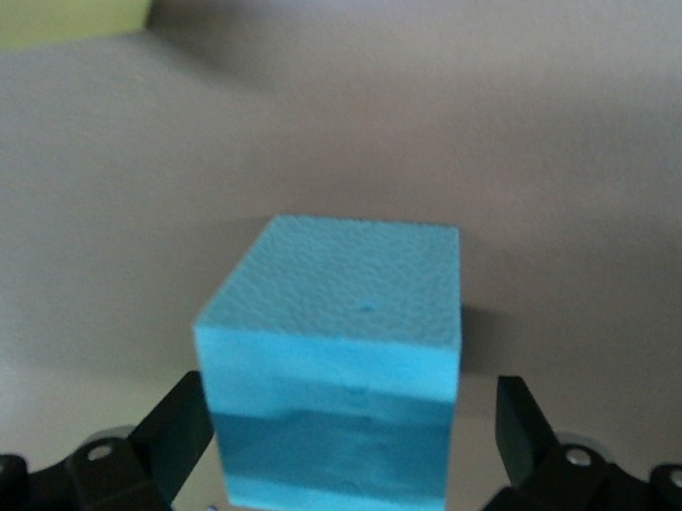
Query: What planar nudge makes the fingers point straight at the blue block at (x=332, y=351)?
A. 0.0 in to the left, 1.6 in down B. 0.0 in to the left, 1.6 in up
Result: B.
